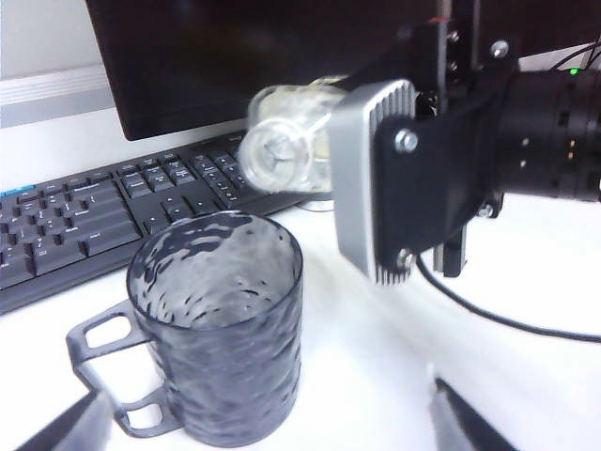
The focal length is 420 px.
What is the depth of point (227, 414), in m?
0.203
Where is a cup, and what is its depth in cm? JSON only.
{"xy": [213, 304], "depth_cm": 25.3}
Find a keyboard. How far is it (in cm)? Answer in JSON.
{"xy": [76, 227], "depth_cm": 32.3}
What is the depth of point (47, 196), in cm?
35.6
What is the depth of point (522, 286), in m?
0.310
